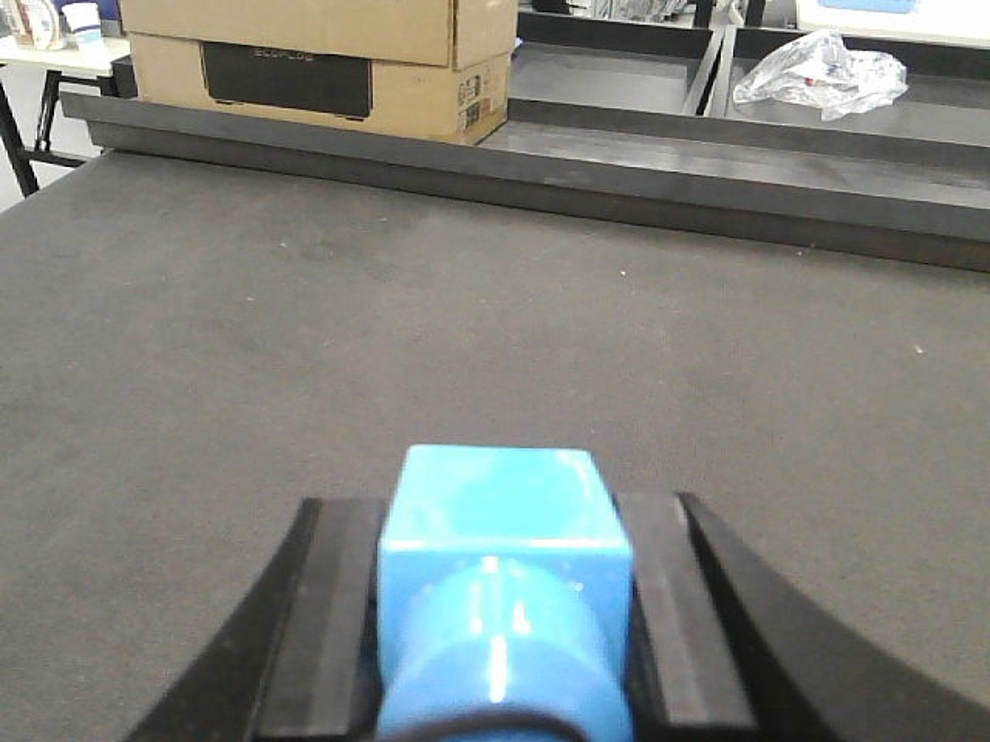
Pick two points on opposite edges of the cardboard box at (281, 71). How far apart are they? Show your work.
Physical size ≈ 50.0 cm
Edge pixels: (136, 71), (508, 71)
Apparent size = 508 - 136 = 372 px
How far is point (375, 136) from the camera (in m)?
0.99
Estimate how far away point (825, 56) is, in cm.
159.5
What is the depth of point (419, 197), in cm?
102.7
